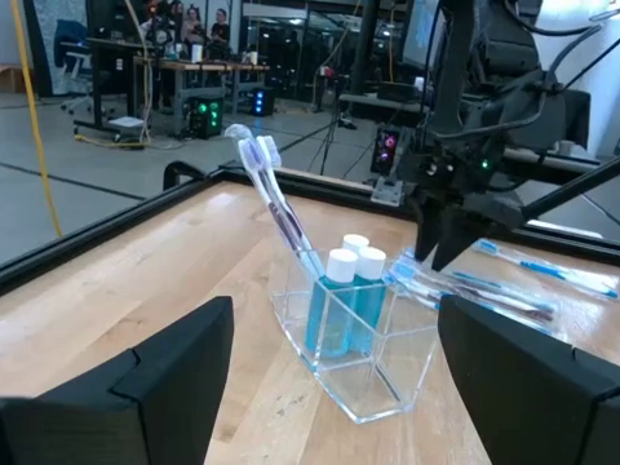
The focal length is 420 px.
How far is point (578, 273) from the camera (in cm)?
60.5
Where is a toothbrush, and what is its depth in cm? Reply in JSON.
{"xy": [609, 291], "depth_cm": 55.9}
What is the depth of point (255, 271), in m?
0.47
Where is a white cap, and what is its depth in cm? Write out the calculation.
Location: (341, 264)
Edge pixels: (342, 249), (342, 282)
Size in the image = 282 - 249 = 33 px
True size ≈ 2.5 cm
Depth = focal length × true size / size in the image = 420 × 2.5 / 33 = 31.8 cm
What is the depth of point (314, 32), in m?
3.99
